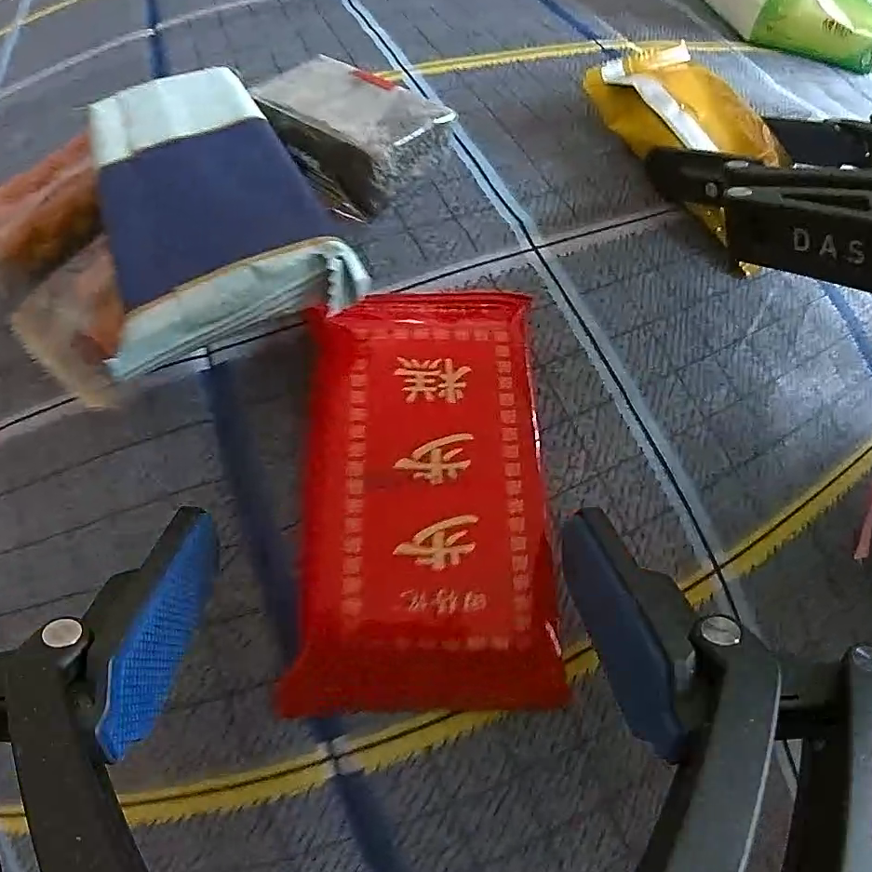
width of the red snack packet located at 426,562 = 5.3 cm
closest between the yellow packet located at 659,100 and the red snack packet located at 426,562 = the red snack packet
